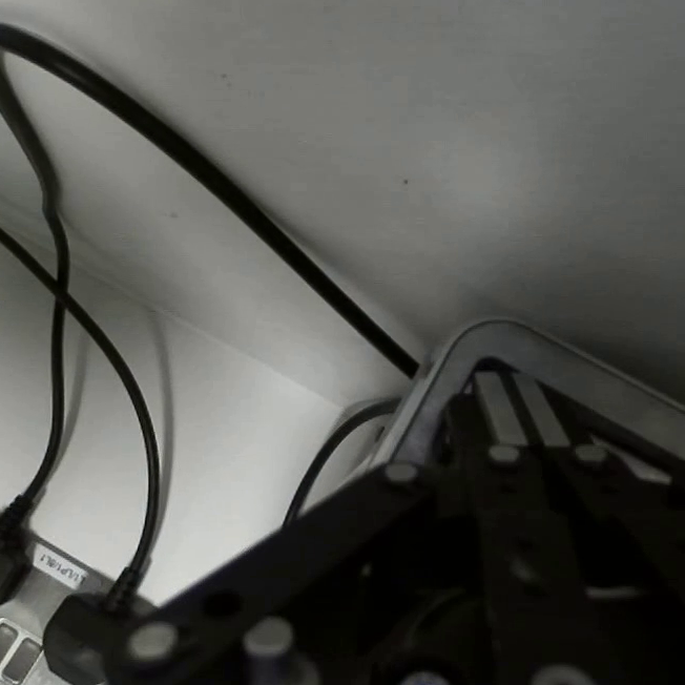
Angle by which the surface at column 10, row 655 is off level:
87 degrees
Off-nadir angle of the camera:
76 degrees
